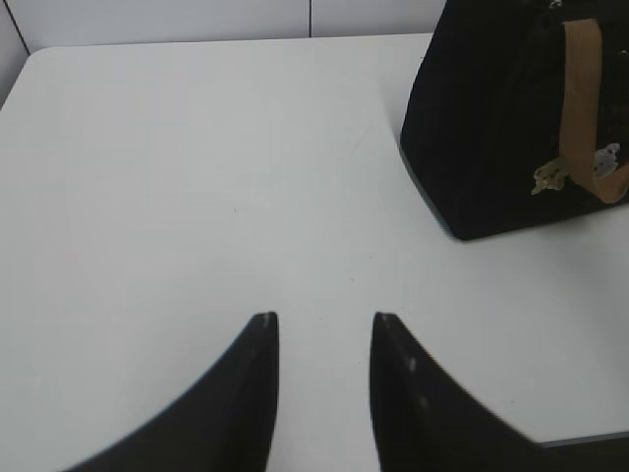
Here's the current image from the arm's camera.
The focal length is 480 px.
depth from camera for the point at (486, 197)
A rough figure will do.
40 centimetres
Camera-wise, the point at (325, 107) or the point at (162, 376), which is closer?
the point at (162, 376)
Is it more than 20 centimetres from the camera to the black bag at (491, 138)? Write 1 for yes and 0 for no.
1
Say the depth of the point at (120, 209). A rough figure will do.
44 centimetres
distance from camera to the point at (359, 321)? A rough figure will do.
37 centimetres
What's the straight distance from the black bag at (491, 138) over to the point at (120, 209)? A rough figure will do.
33 centimetres
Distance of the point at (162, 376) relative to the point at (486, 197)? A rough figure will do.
29 centimetres
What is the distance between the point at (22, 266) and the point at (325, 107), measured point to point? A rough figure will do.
35 centimetres
